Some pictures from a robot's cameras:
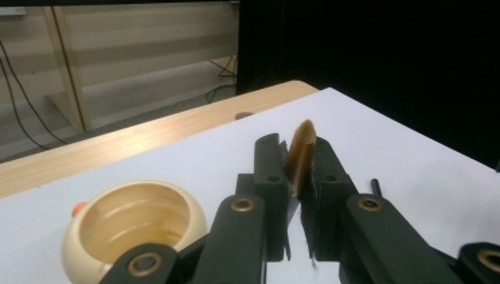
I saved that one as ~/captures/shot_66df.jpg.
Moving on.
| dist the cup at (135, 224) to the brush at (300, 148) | 22.8 cm |
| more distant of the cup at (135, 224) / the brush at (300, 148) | the cup |
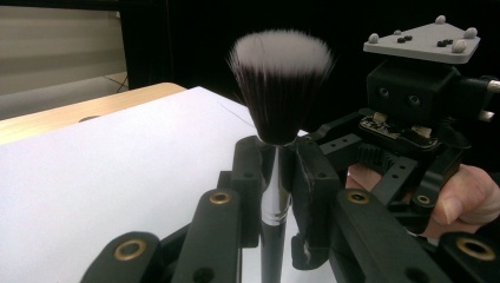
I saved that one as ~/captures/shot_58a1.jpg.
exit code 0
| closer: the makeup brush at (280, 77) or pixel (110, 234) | the makeup brush at (280, 77) |
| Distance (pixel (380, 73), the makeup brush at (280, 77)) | 13.2 cm |
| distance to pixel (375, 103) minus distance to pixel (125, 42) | -103.0 cm |
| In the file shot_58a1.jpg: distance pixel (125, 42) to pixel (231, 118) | 99.8 cm |
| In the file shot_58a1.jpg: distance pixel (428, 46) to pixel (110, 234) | 30.2 cm |
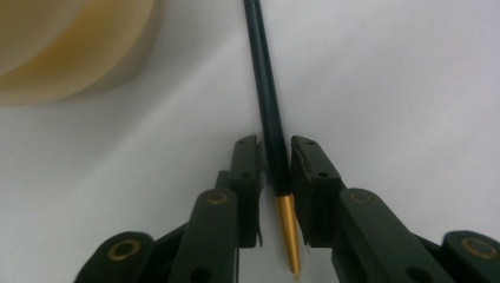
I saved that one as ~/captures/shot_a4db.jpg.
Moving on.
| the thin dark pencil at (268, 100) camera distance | 10.0 cm |
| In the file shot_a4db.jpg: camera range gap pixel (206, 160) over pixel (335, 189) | 3.5 cm |
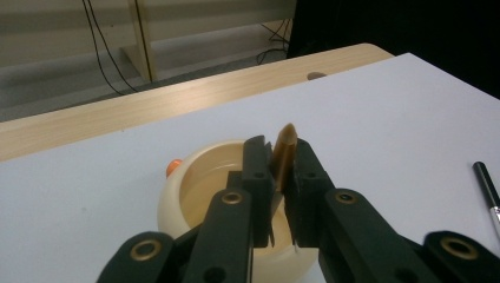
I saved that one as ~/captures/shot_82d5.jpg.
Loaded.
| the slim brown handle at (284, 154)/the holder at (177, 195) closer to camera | the slim brown handle |
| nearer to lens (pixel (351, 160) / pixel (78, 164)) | pixel (78, 164) |
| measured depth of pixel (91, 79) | 137.0 cm |
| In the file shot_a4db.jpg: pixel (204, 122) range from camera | 10.2 cm |
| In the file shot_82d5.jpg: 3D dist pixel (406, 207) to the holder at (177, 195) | 25.0 cm |
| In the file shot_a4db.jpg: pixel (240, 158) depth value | 7.9 cm |
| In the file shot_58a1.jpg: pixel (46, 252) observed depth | 22.3 cm |
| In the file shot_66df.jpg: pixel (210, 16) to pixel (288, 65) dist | 56.7 cm |
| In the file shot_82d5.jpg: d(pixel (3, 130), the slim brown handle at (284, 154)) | 38.8 cm |
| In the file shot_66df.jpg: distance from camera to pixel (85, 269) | 19.2 cm |
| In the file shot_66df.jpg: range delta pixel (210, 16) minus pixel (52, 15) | 52.7 cm |
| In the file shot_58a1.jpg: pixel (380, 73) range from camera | 17.5 cm |
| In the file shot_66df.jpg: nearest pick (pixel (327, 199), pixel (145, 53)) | pixel (327, 199) |
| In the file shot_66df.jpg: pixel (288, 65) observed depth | 156.0 cm |
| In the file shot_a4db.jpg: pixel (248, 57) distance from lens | 10.1 cm |
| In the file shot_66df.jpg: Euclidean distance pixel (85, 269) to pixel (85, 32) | 139.8 cm |
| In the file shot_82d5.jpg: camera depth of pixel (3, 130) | 31.3 cm |
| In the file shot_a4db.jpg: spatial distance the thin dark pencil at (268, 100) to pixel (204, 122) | 2.7 cm |
